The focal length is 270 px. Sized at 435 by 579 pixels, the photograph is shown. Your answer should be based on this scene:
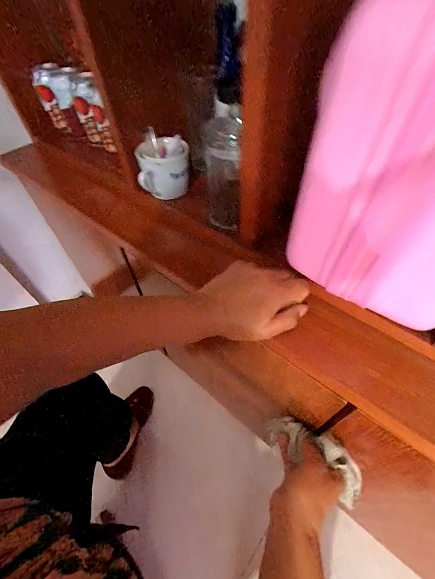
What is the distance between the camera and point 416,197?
17.4 centimetres

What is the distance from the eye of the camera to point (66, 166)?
670 millimetres

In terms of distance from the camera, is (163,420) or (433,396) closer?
(433,396)

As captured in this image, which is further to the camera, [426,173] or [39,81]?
[39,81]

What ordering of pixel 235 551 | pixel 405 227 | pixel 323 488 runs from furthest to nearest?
pixel 235 551, pixel 323 488, pixel 405 227

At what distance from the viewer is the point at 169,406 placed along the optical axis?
89.1cm

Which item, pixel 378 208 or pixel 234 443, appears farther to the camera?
pixel 234 443

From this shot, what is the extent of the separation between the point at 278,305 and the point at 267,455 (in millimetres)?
683

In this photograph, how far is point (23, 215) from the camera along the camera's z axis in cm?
80.6

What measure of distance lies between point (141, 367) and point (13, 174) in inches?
25.61

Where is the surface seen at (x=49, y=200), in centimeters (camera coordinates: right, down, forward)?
(-47.5, -25.3, 77.5)

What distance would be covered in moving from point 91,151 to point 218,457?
87.7cm

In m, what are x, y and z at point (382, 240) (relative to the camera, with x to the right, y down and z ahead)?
(0.124, -0.037, 0.205)

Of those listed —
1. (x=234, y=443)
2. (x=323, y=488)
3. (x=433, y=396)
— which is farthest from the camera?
(x=234, y=443)

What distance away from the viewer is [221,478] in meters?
0.775

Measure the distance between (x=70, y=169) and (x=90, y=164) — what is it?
77 mm

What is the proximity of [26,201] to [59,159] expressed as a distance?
0.650 feet

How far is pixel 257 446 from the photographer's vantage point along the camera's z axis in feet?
2.670

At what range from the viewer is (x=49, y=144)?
2.084 ft

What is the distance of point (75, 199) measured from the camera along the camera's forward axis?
0.751 metres

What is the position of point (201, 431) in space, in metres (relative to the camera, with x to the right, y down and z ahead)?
(-0.050, 0.447, 0.861)

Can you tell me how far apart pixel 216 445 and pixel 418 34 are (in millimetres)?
928

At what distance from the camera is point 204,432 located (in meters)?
0.858
